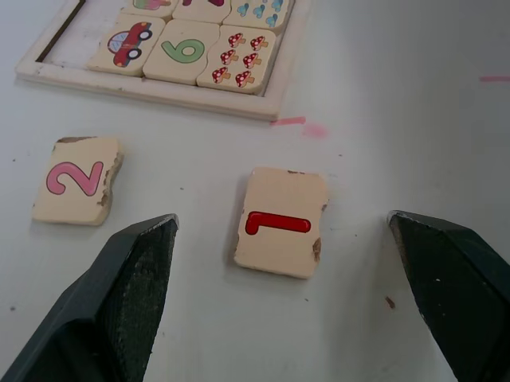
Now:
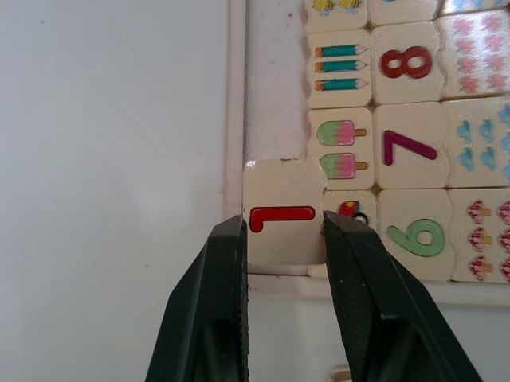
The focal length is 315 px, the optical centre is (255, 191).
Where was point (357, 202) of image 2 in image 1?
[149, 23]
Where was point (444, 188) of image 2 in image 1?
[218, 23]
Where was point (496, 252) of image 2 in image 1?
[237, 66]
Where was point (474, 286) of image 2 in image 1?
[212, 89]
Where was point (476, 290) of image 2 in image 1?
[213, 92]
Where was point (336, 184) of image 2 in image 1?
[141, 11]
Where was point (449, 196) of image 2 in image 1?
[219, 29]
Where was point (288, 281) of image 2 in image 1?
[70, 69]
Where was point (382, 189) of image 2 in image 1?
[172, 18]
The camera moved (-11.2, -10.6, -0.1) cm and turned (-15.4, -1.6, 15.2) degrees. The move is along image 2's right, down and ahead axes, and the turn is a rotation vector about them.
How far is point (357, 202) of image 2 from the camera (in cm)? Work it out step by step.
Same point in image 1: (149, 23)
Lens distortion: small
Without the rotation = (149, 23) rotated by (15.4, 1.6, -15.2) degrees = (79, -60)
Parallax in x = 79 - 357 = -278 px
Pixels from centre = 79 - 255 = -176 px
Depth = (focal length × move right - pixels from centre × move ahead) / parallax = (315 × (-11.2) - (-176) × (-0.1)) / (-278) = (-3528 - 17.6) / (-278) = -3545.6 / (-278) = 12.8 cm
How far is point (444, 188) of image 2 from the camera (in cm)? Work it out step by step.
Same point in image 1: (218, 23)
Lens distortion: small
Without the rotation = (218, 23) rotated by (15.4, 1.6, -15.2) degrees = (156, -86)
Parallax in x = 156 - 444 = -288 px
Pixels from centre = 156 - 255 = -99 px
Depth = (focal length × move right - pixels from centre × move ahead) / parallax = (315 × (-11.2) - (-99) × (-0.1)) / (-288) = (-3528 - 9.9) / (-288) = -3537.9 / (-288) = 12.3 cm
